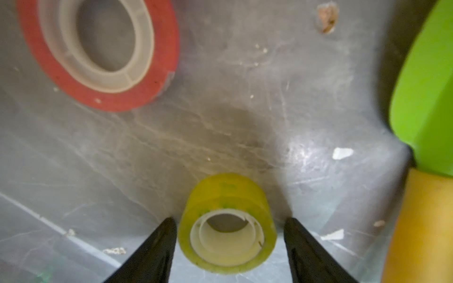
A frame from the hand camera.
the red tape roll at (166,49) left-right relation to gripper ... left
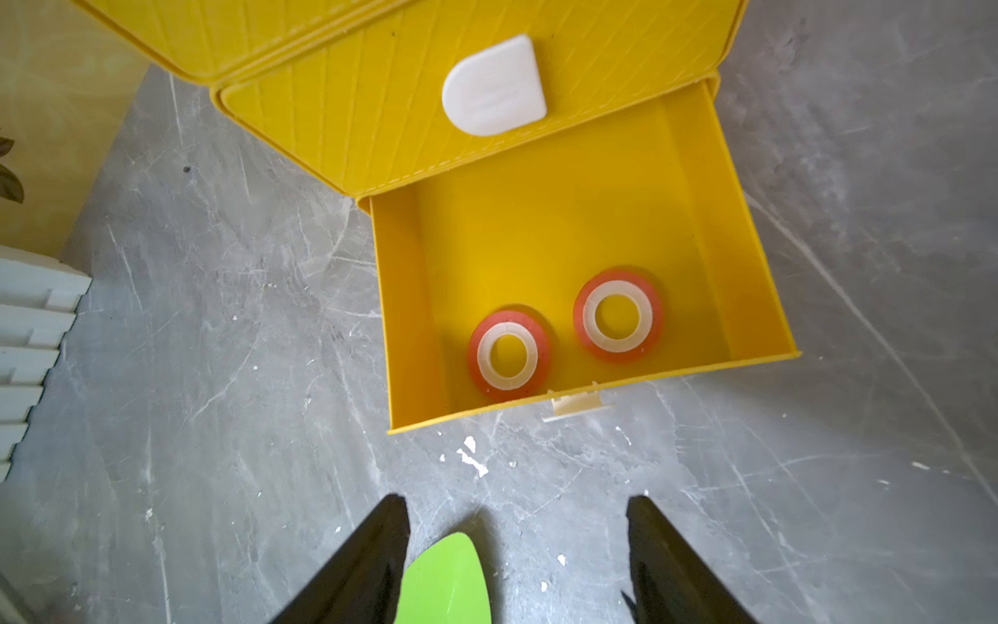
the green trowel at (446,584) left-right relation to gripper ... left
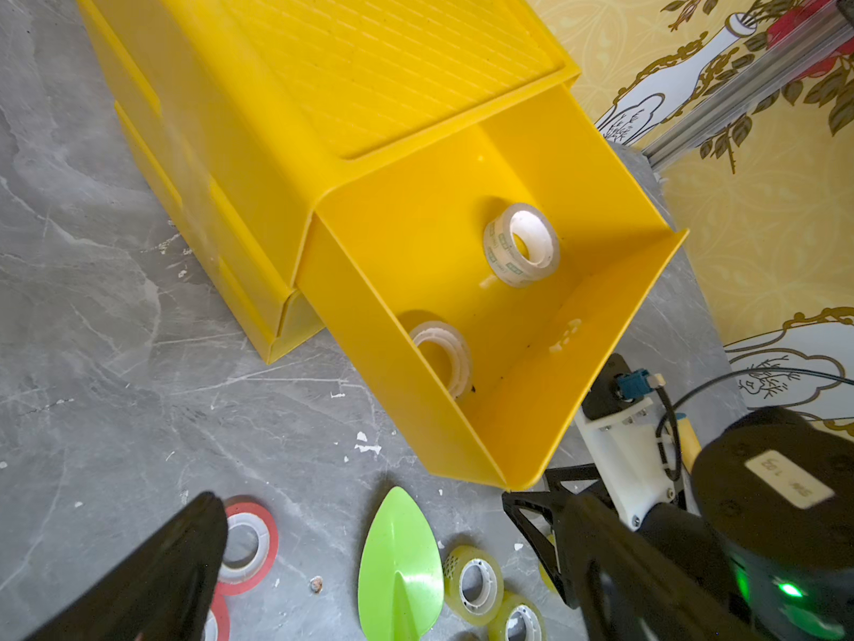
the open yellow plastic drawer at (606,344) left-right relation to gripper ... right
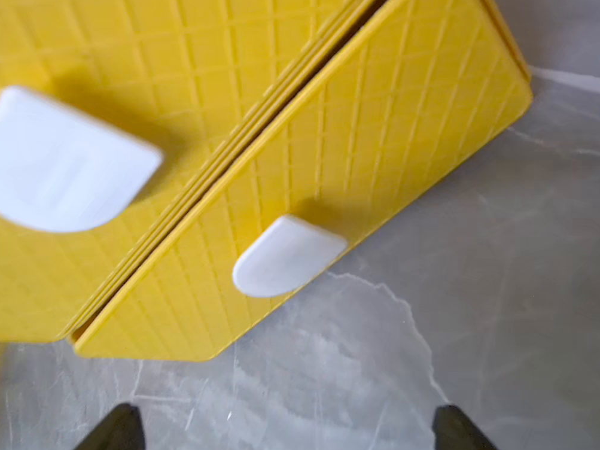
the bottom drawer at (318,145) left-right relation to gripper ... right
